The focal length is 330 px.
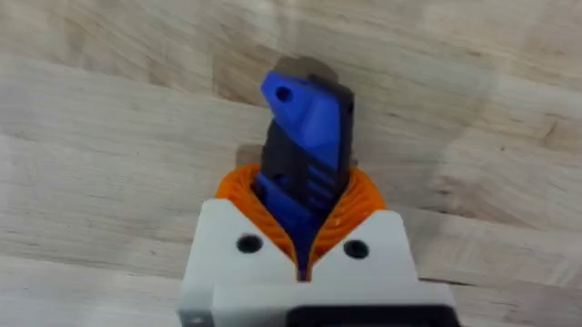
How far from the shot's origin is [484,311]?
279 mm

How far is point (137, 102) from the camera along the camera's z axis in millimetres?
187

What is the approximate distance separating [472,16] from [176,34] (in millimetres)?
155

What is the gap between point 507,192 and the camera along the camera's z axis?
22.0cm

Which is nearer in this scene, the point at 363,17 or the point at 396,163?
the point at 363,17

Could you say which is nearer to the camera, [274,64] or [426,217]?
[274,64]

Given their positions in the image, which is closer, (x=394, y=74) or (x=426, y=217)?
(x=394, y=74)

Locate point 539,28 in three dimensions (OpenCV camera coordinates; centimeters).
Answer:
(13.1, -7.0, 17.8)

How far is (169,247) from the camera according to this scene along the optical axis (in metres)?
0.231

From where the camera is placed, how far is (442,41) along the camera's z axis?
17.7 cm

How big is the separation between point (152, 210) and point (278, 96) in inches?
4.56

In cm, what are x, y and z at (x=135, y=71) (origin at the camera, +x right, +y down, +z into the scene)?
(-8.7, -4.8, 18.0)

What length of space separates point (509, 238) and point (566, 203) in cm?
4.5

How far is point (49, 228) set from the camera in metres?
0.217

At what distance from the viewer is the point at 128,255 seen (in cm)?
23.2

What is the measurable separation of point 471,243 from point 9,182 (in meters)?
0.309

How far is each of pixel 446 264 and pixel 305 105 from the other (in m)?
0.172

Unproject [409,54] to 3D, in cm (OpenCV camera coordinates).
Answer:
(6.2, -5.6, 17.9)

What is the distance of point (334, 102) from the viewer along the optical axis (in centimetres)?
17.4

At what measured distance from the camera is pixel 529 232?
23.7 cm

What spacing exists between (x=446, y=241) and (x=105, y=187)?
234 mm
